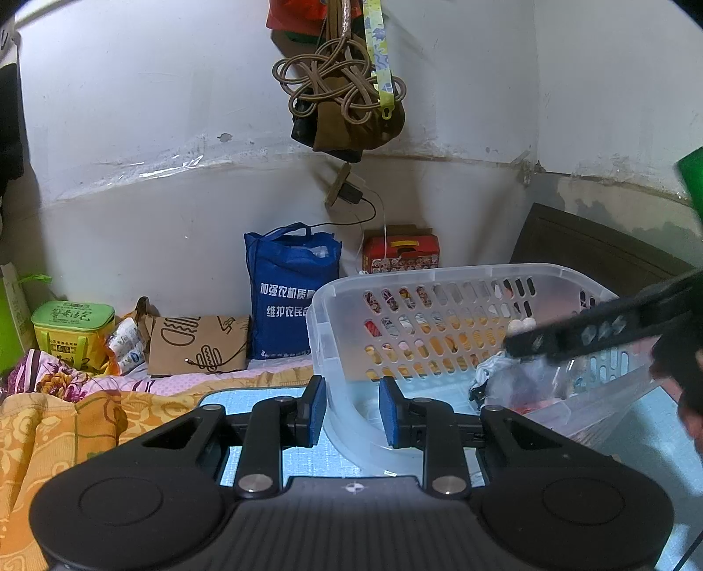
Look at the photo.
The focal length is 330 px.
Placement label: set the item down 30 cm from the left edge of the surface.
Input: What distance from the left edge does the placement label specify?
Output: 30 cm
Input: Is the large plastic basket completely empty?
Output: No, there are items inside the basket.
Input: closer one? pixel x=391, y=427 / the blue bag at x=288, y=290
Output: pixel x=391, y=427
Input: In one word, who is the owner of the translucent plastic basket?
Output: Unknown
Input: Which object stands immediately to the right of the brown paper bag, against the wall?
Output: The blue bag with white writing stands next to the brown paper bag.
